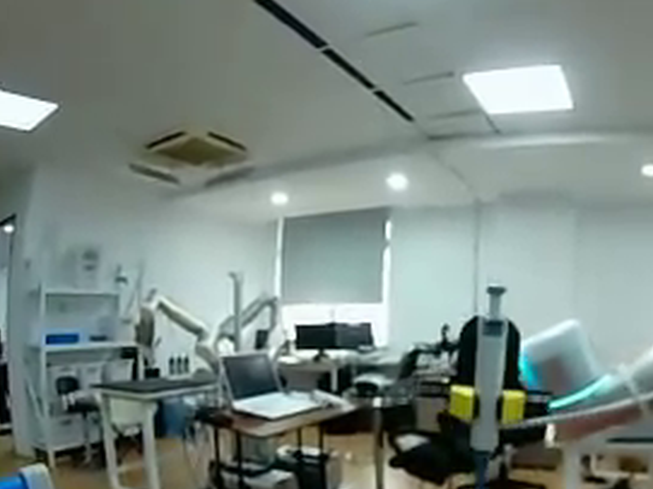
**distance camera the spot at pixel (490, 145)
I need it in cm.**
378cm.

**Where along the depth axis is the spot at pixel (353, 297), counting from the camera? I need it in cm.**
613cm.

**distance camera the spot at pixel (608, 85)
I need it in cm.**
271cm.

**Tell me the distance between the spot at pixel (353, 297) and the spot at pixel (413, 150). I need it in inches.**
98in.

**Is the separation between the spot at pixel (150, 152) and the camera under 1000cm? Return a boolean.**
True

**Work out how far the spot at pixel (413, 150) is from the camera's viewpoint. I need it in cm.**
411cm.

